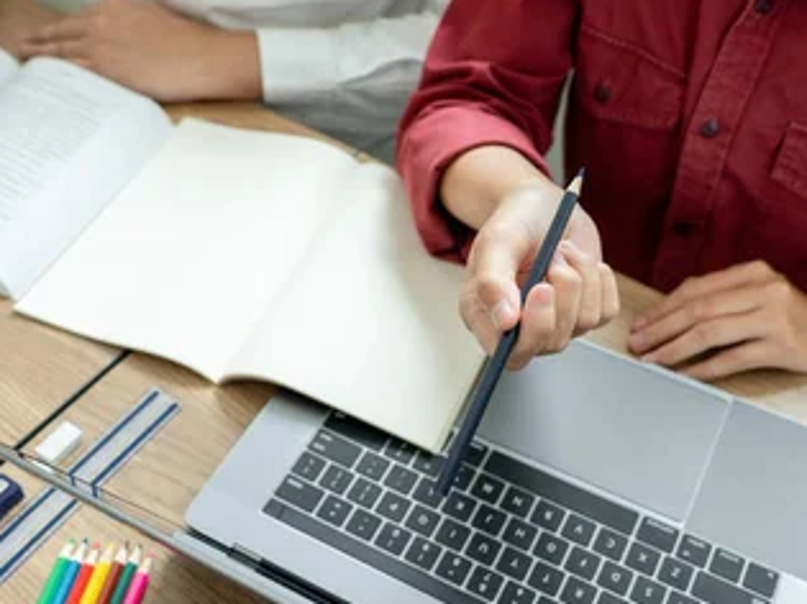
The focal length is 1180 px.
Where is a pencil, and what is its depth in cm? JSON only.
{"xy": [505, 344], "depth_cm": 51.5}
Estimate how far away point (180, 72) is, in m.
0.800
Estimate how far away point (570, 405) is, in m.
0.611
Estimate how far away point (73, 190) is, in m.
0.723
